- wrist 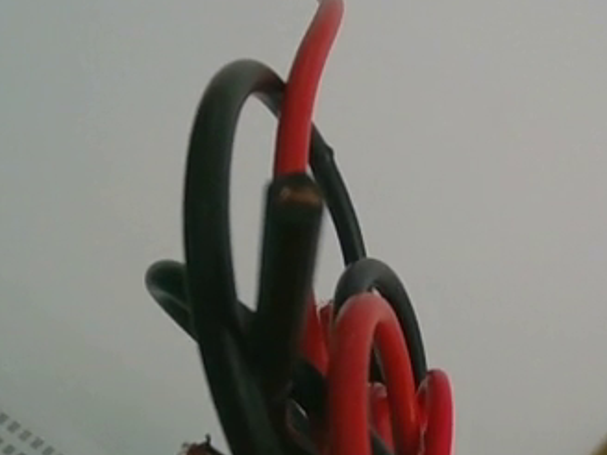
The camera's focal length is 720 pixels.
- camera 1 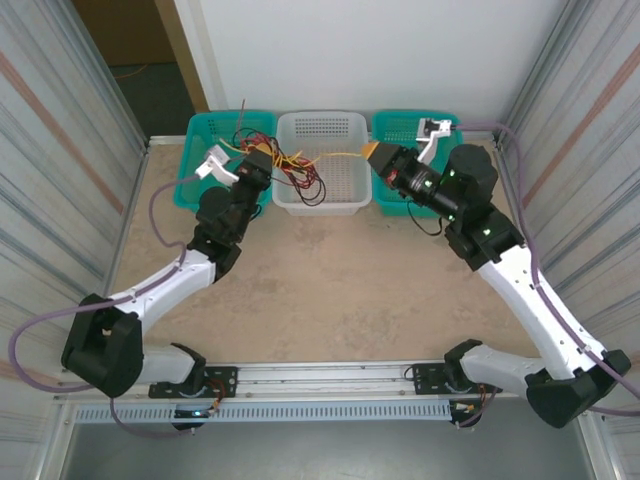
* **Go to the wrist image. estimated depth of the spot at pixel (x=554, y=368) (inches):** 27.9
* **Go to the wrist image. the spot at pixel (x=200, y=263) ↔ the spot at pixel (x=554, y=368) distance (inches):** 27.9
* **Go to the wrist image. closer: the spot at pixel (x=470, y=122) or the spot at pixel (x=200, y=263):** spot at pixel (x=200, y=263)
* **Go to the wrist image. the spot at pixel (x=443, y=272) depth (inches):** 24.3
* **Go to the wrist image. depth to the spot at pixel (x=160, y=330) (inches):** 22.9
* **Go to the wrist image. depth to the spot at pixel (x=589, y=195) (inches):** 24.1
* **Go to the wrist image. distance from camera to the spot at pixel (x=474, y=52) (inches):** 20.8
